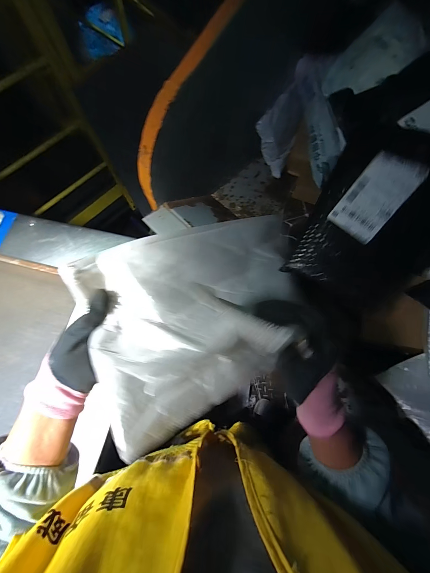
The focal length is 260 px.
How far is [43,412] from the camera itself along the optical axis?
28.2 centimetres

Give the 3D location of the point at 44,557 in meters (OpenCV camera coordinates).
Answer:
(-0.130, 0.207, 0.196)

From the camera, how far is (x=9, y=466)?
26.3 centimetres

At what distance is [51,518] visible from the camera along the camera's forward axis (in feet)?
0.720

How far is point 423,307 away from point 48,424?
55.9 cm

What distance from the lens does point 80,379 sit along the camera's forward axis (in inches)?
11.55

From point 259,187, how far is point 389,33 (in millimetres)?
389

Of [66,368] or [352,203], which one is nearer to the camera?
[66,368]

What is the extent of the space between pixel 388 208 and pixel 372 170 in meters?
0.065

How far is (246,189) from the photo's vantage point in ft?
2.510

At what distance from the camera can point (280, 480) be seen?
256 mm

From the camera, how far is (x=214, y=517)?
8.42 inches

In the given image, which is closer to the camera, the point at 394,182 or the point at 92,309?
the point at 92,309

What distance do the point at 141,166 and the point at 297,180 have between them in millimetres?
458

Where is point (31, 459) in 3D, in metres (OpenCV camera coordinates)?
(-0.193, 0.182, 0.269)

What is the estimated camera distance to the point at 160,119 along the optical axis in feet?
1.549

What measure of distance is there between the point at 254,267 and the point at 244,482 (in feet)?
0.977

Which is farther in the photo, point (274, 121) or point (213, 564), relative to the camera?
point (274, 121)

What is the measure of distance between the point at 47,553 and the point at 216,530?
5.18 inches

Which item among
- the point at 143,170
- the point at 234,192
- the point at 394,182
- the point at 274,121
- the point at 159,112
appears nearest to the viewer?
the point at 394,182

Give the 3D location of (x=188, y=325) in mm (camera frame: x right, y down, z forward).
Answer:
(-34, 49, 323)

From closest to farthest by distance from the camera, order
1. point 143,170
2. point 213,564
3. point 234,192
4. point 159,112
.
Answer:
point 213,564 < point 159,112 < point 143,170 < point 234,192

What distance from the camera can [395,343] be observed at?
45.9 centimetres
